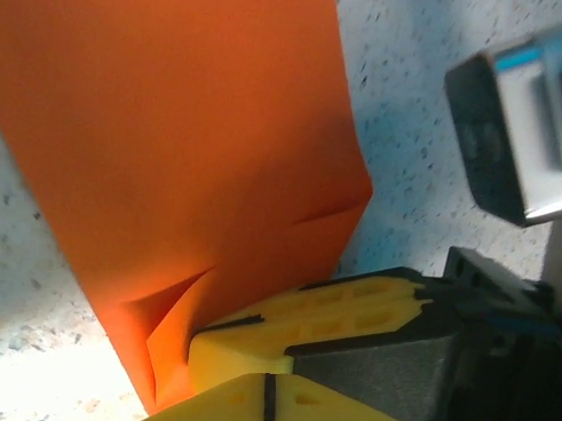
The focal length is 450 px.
<question>If you measured straight from the spot at pixel (271, 73) to the paper at (161, 133) with a ruler, what would you get?
A. 4 centimeters
B. 2 centimeters</question>
<answer>A</answer>
<question>What's the distance to the spot at pixel (285, 182) from the camera position?
A. 7 centimeters
B. 13 centimeters
C. 19 centimeters
D. 10 centimeters</question>
<answer>B</answer>
<question>Quick one: depth of the paper at (161, 133)?
A. 27 centimeters
B. 11 centimeters
C. 17 centimeters
D. 7 centimeters</question>
<answer>B</answer>
<question>distance camera the spot at pixel (277, 217)
A. 7 centimeters
B. 13 centimeters
C. 4 centimeters
D. 25 centimeters</question>
<answer>B</answer>
<question>Need depth of the spot at pixel (33, 138) from the camera.
A. 9 centimeters
B. 15 centimeters
C. 40 centimeters
D. 25 centimeters</question>
<answer>A</answer>
<question>Which of the spot at pixel (451, 283) and the spot at pixel (396, 410) is the camera farther from?
A. the spot at pixel (451, 283)
B. the spot at pixel (396, 410)</question>
<answer>A</answer>
